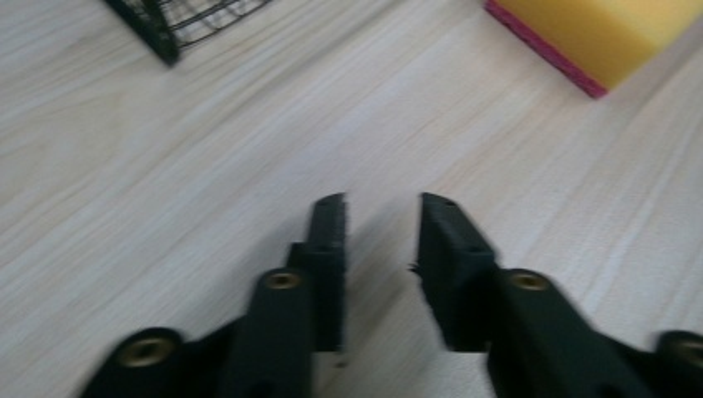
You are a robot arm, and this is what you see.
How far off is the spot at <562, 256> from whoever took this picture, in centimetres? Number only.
12.8
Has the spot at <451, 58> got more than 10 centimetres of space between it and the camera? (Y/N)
Y
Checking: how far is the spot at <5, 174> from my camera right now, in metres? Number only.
0.123
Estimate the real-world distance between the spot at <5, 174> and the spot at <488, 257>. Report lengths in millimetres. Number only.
157
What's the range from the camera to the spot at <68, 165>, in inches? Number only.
5.0
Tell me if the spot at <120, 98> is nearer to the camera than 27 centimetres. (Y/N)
Y
